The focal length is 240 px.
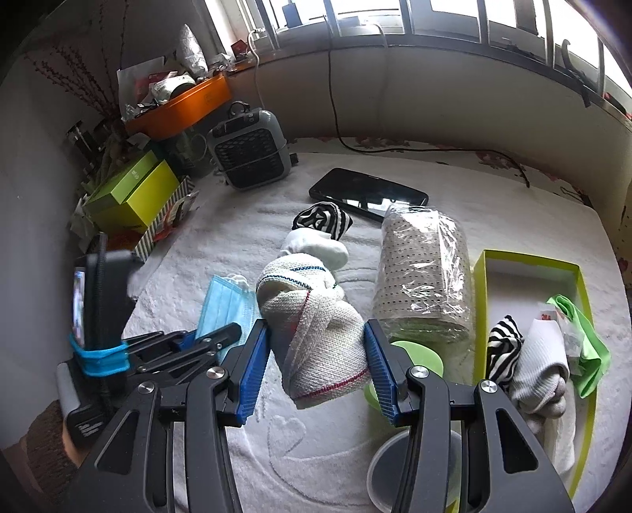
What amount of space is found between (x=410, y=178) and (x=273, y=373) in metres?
0.327

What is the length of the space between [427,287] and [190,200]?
16.34 inches

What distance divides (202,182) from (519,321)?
623 mm

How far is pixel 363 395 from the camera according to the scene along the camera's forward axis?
0.615 ft

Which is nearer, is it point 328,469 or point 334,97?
point 328,469

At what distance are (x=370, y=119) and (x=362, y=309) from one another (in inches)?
15.43

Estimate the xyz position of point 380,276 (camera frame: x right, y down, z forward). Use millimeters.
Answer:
(56, 9, 202)

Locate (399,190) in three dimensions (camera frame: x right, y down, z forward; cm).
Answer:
(11.6, -10.2, 30.8)

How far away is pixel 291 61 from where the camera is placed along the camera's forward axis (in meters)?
0.370

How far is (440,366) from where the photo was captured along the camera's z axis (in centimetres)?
13.5

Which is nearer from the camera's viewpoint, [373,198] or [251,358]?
[251,358]

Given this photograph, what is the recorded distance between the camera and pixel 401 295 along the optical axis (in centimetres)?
17.0

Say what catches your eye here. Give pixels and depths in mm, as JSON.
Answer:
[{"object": "stacked green boxes", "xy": [134, 193], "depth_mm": 373}, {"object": "plastic-wrapped beige roll", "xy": [423, 276], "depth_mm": 168}, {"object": "pale rolled sock", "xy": [316, 246], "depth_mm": 231}, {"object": "grey fan heater", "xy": [251, 151], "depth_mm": 338}, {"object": "rolled white sock", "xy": [316, 328], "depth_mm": 102}, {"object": "lime-green box", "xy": [480, 300], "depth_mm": 187}]

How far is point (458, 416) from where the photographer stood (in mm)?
61

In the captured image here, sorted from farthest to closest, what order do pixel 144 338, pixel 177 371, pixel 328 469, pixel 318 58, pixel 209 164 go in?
pixel 209 164 > pixel 318 58 > pixel 144 338 > pixel 328 469 > pixel 177 371

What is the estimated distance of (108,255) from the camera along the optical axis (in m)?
0.091

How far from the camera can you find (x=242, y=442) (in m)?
0.178

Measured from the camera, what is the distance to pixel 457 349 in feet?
0.612
